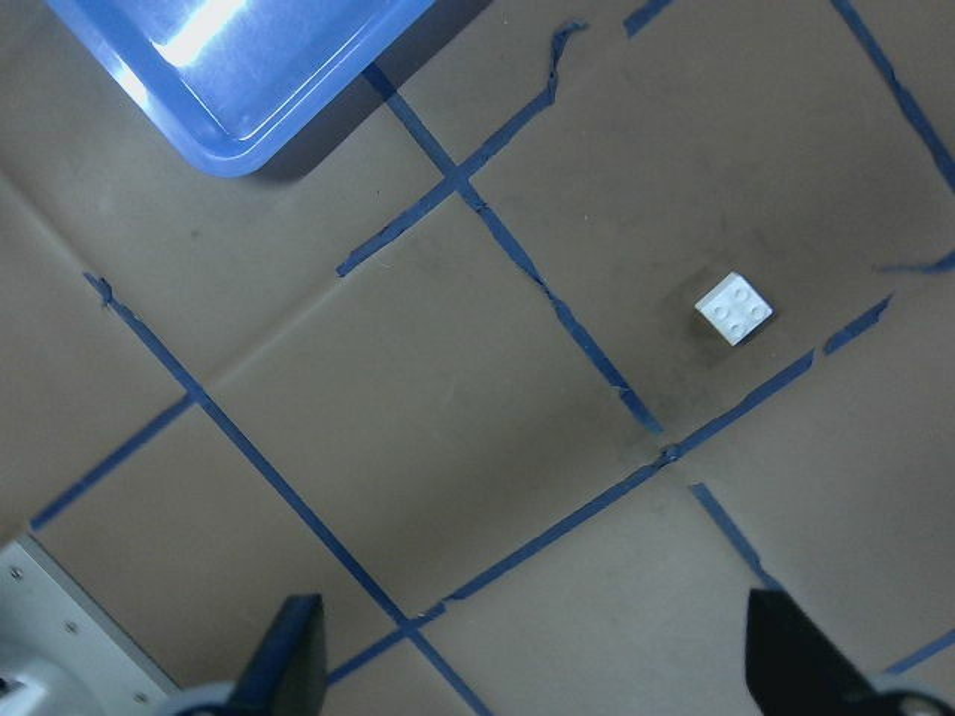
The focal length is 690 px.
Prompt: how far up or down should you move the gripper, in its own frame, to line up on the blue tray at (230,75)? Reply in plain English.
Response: That's 20.5 cm up, gripper frame.

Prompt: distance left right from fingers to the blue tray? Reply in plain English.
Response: Around 17.2 cm to the left.

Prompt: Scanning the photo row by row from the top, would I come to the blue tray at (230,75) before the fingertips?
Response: Yes.

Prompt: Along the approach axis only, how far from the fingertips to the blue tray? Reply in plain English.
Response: About 30.5 cm along the axis.

